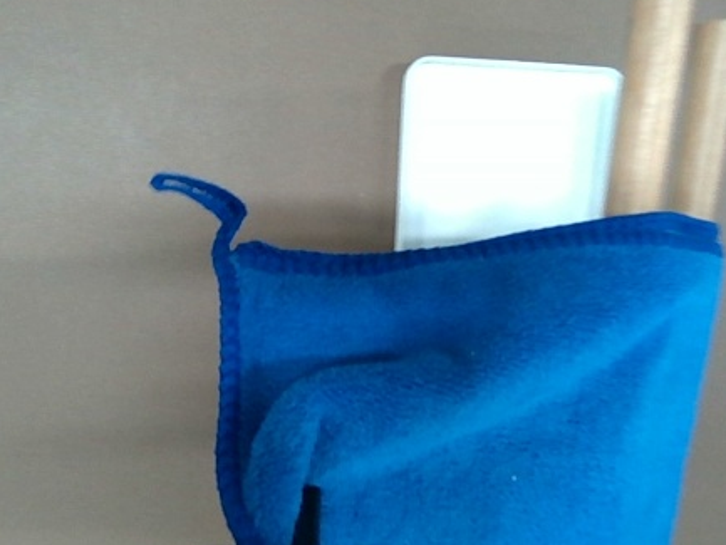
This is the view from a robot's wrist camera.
Which has the larger depth value, point (x=396, y=46) or point (x=294, y=487)? Point (x=396, y=46).
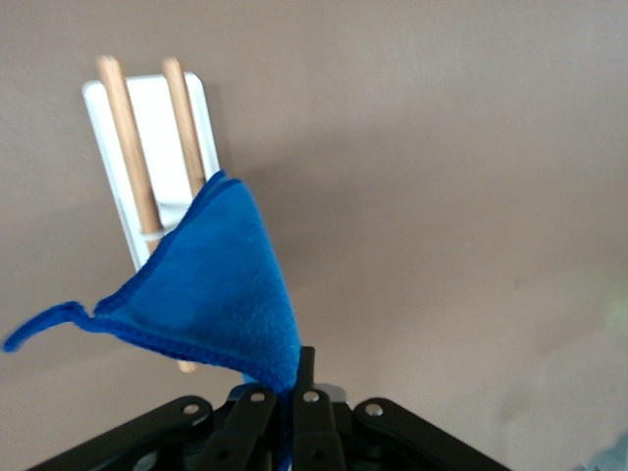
Which has the larger depth value, point (x=417, y=371) or point (x=226, y=318)? Point (x=417, y=371).
